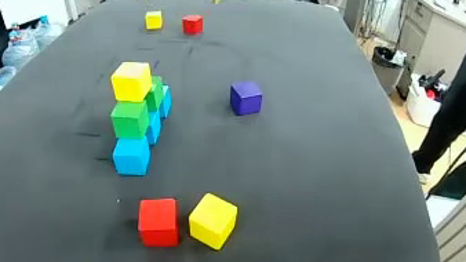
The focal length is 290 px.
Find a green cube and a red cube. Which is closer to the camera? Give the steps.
Green cube: pixel (128, 115), depth ≈ 27.5 cm
Red cube: pixel (159, 228), depth ≈ 23.4 cm
Compare the depths: 23.4 < 27.5
Closer: red cube
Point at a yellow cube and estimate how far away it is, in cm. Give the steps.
Pixel: (211, 221)
Edges: (201, 240), (223, 200)
Apparent span = sqrt((223 - 201)^2 + (240 - 200)^2) = 46 px
Physical span ≈ 3.9 cm
Depth = focal length * physical span / apparent span = 290 * 3.9 / 46 = 24.6 cm
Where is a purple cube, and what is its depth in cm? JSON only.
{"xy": [244, 93], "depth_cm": 34.4}
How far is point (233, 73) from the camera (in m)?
0.427
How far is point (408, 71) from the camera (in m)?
1.523
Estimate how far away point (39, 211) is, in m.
0.280
